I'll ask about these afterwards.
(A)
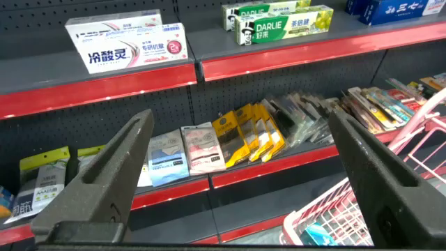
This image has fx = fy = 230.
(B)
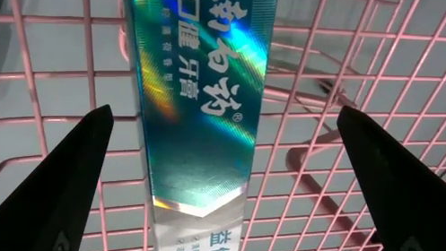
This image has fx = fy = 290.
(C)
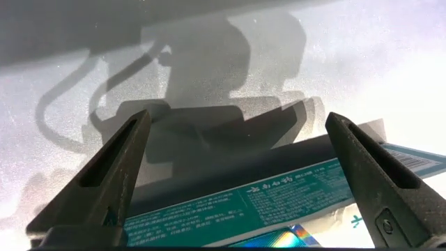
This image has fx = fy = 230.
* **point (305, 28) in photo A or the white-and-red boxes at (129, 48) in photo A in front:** The white-and-red boxes at (129, 48) in photo A
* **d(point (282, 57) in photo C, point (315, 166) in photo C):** 0.071 metres
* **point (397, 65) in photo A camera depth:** 1.082 metres
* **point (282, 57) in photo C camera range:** 0.135 metres
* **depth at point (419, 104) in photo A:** 0.980 metres
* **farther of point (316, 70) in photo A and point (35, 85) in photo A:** Point (316, 70) in photo A
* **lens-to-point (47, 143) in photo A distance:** 0.836 metres
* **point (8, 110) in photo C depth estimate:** 0.113 metres
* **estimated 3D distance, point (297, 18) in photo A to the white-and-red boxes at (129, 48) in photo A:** 0.364 metres
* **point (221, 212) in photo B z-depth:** 0.119 metres
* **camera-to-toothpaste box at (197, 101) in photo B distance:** 0.089 metres
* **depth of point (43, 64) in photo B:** 0.701 metres
